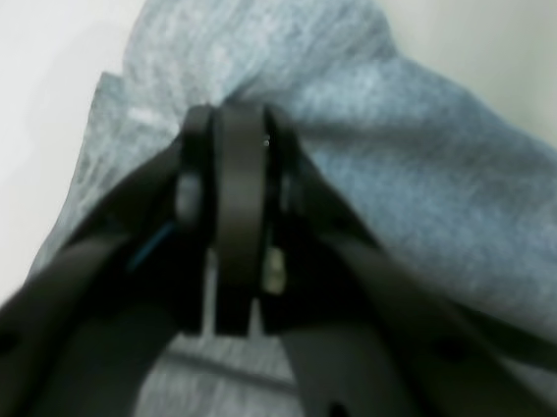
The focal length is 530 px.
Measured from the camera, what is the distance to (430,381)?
0.06m

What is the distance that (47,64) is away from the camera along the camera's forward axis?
18.1 cm

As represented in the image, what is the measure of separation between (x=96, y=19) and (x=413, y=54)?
0.394 feet

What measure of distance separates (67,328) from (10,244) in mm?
132

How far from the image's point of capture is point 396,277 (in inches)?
3.06

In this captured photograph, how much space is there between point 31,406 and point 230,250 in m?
0.04

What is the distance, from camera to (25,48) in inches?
7.04

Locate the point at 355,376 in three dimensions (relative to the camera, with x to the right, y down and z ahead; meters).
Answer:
(0.010, 0.023, 0.077)

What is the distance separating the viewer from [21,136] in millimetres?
179

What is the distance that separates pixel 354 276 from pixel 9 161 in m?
0.15

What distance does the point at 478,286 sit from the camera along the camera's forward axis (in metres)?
0.17

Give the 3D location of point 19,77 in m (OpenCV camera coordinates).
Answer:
(-0.091, -0.046, 0.179)

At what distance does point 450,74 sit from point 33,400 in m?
0.19

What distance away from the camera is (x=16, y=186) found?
0.589 ft

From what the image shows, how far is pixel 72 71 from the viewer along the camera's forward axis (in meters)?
0.18

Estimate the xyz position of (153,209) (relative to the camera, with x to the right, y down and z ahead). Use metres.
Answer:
(-0.021, 0.000, 0.090)

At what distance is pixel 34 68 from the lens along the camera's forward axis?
0.589ft
